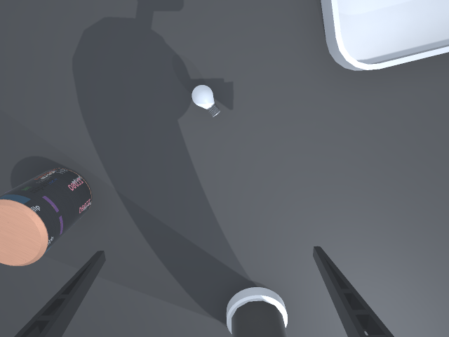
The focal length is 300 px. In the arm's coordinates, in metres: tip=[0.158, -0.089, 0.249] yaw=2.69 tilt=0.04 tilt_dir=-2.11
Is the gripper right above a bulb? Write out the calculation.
Bulb: at (205, 99)
Spot straight below the gripper: (218, 143)
Gap right in the image ≈ -0.013 m
Gap up in the image ≈ 0.057 m
Image right, in the arm's axes = (cos(yaw), sin(yaw)) = (cos(2.69), sin(2.69)) = (-0.900, 0.436)
Image up, in the arm's axes = (-sin(yaw), cos(yaw)) = (-0.436, -0.900)
Move = gap right × image right + gap up × image up = -0.013 × (-0.900, 0.436) + 0.057 × (-0.436, -0.900) = (-0.013, -0.057) m
New position = tip + move = (0.158, -0.089) + (-0.013, -0.057) = (0.145, -0.146) m
Distance to move = √((-0.013)² + (-0.057)²) = 0.058 m
Lined up (within 0.02 m)? 0.058 ≥ 0.02, so no
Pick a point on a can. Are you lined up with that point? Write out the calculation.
Can: at (40, 214)
Spot straight below the gripper: (218, 143)
Gap right in the image ≈ -0.175 m
Gap up in the image ≈ -0.044 m
Image right, in the arm's axes = (cos(yaw), sin(yaw)) = (cos(2.69), sin(2.69)) = (-0.900, 0.436)
Image up, in the arm's axes = (-sin(yaw), cos(yaw)) = (-0.436, -0.900)
Move = gap right × image right + gap up × image up = -0.175 × (-0.900, 0.436) + (-0.044) × (-0.436, -0.900) = (0.177, -0.037) m
New position = tip + move = (0.158, -0.089) + (0.177, -0.037) = (0.335, -0.126) m
Distance to move = √(0.177² + (-0.037)²) = 0.181 m
Lined up (within 0.02 m)? 0.181 ≥ 0.02, so no
